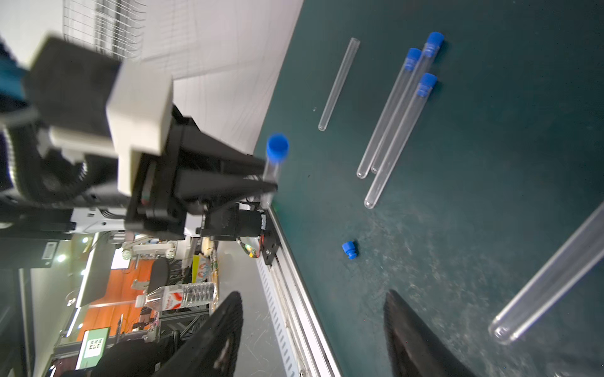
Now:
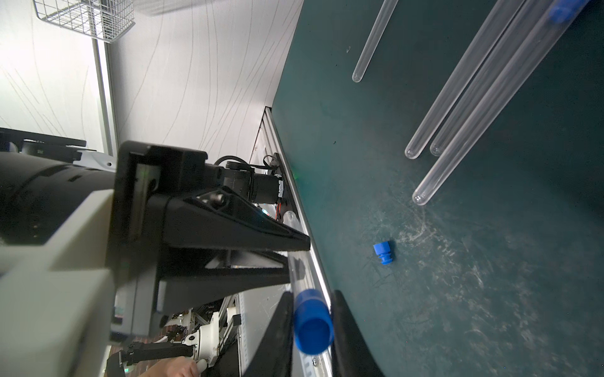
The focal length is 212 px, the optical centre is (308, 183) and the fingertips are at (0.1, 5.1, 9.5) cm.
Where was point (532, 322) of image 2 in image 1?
[437, 266]
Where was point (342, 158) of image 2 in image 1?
[314, 187]
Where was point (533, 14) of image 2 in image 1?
[410, 92]
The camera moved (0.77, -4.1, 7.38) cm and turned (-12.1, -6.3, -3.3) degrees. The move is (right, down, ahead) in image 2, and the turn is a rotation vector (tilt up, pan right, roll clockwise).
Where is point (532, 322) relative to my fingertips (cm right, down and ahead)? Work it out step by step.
In image 1: (437, 266)
Lens distortion: small
With the camera's turn undone = (437, 266) rotated by (12.1, 6.3, 3.3) degrees = (458, 230)
Parallax in y = 230 - 322 = -92 px
Pixels from centre = 230 - 183 = 47 px
Depth = (focal length · move down - pixels from centre · move ahead) / parallax = (212 · (-4.1) - 47 · 7.38) / (-92) = (-869.2 - 346.86) / (-92) = -1216.06 / (-92) = 13.2 cm
Right of the camera ≈ 14.0 cm
Down from the camera ≈ 8.1 cm
From the fingertips = (right, down, depth) - fingertips = (14.0, 8.1, 13.2) - (0.1, 5.1, 9.5) = (13.9, 3.0, 3.7) cm
Between the fingers? no
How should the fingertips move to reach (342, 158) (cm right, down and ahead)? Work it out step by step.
In image 1: (314, 187)
Lens distortion: small, but non-square pixels can throw off triangulation
Depth ≈ 31.2 cm
Right of the camera ≈ 4.9 cm
Down from the camera ≈ -3.5 cm
From the fingertips = (right, down, depth) - fingertips = (4.9, -3.5, 31.2) - (0.1, 5.1, 9.5) = (4.8, -8.6, 21.7) cm
Between the fingers? no
